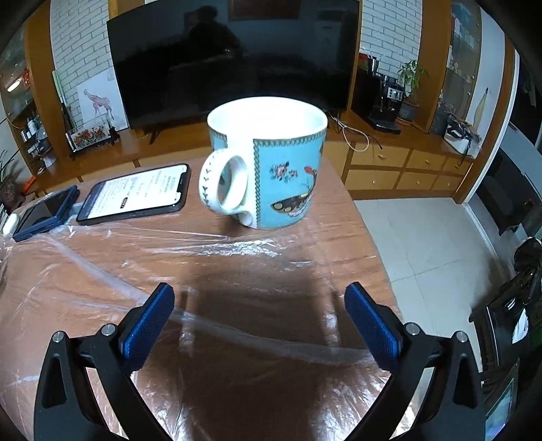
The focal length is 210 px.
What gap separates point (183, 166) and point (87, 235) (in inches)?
4.93

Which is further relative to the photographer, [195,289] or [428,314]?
[428,314]

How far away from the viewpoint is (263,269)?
13.6 centimetres

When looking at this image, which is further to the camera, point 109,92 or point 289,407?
point 109,92

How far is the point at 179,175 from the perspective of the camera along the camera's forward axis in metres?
0.19

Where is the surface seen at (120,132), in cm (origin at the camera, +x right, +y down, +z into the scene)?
(-100.4, -69.1, 112.6)

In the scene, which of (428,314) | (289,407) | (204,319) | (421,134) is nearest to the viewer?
(289,407)

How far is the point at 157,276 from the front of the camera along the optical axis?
13.2cm

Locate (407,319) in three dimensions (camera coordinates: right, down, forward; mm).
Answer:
(737, 455, 780)

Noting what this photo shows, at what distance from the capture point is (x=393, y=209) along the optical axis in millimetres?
1254

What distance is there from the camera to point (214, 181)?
97 millimetres

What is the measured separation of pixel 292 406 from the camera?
81mm

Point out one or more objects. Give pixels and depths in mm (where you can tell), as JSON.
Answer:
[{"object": "blue patterned mug", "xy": [271, 163], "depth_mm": 108}, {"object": "film", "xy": [220, 241]}, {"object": "lit phone", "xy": [136, 193], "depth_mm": 178}]

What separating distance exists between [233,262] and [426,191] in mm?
1846

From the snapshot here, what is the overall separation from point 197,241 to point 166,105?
3.498 ft

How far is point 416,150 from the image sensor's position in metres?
1.01

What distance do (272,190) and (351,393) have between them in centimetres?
13.1

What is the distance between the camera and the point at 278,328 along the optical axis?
0.11m
